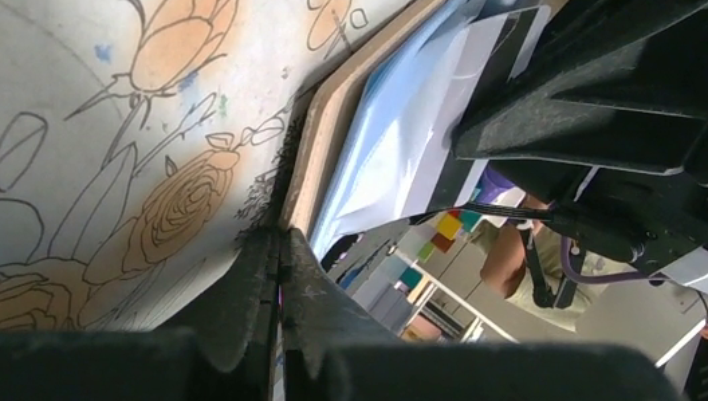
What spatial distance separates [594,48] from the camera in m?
0.181

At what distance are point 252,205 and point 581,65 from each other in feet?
0.374

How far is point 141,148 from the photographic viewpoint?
3.00 inches

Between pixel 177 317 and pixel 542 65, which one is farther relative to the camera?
pixel 542 65

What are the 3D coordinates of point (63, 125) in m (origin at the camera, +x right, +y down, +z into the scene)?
(-0.032, -0.008, 0.060)

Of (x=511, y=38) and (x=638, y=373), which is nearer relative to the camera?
(x=638, y=373)

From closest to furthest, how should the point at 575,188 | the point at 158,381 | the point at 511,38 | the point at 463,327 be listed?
the point at 158,381 < the point at 511,38 < the point at 575,188 < the point at 463,327

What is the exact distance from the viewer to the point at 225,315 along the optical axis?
8.7 centimetres

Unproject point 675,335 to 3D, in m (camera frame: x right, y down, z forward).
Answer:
(0.531, 0.224, 1.046)

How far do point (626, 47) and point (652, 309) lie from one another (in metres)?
1.045

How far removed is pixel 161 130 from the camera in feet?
0.256

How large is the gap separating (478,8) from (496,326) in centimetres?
480.4

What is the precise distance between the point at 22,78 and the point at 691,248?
388 mm

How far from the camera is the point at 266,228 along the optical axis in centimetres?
14.1

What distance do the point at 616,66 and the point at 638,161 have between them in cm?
3.7

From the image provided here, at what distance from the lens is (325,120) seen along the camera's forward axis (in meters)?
0.120

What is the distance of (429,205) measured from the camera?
22.0cm

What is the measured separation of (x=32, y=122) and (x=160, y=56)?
18 millimetres

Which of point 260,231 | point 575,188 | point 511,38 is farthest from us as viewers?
point 575,188

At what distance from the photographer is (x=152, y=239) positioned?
0.097 meters

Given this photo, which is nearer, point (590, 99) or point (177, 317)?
point (177, 317)

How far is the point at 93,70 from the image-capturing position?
5.9 cm

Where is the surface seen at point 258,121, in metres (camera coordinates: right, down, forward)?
(-0.018, -0.015, 0.104)
